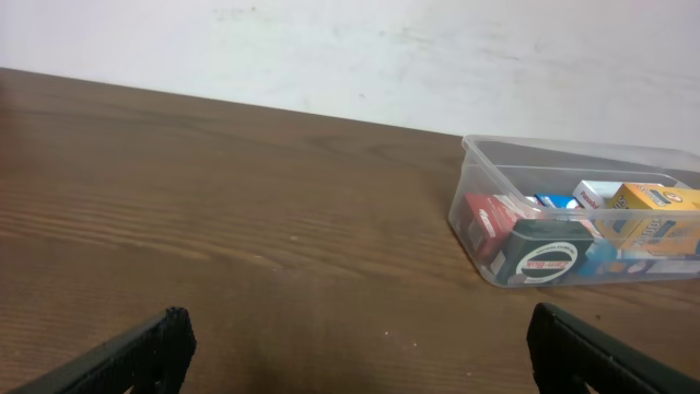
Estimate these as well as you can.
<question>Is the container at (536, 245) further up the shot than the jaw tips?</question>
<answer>Yes</answer>
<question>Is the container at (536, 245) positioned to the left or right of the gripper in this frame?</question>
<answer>Right</answer>
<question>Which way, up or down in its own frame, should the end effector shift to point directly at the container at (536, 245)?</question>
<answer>Down</answer>
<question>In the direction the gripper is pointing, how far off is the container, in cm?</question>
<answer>About 17.7 centimetres</answer>
